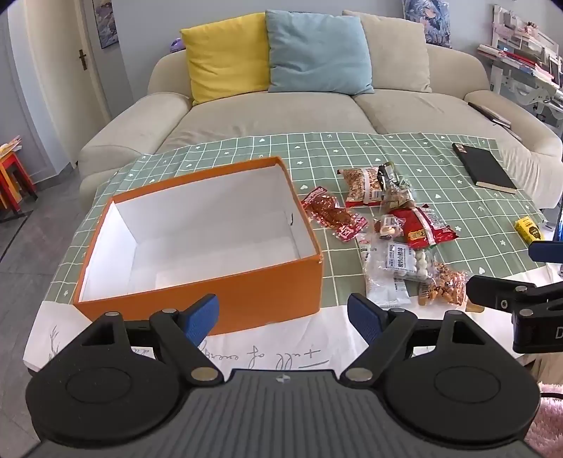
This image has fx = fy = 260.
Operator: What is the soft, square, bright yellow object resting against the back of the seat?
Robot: Pillow
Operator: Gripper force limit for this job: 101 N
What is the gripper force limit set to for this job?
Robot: 101 N
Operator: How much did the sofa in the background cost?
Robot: Can't tell from the photo
Operator: Along the viewing direction, how far away is the green checked tablecloth @ (457, 211)?
Robot: 443 millimetres.
Operator: What is the true 3D distance from the green checked tablecloth @ (457, 211) to the table @ (282, 347)?
Robot: 422 millimetres.
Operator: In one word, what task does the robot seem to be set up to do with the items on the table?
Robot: Packing
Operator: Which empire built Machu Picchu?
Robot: The Inca Empire
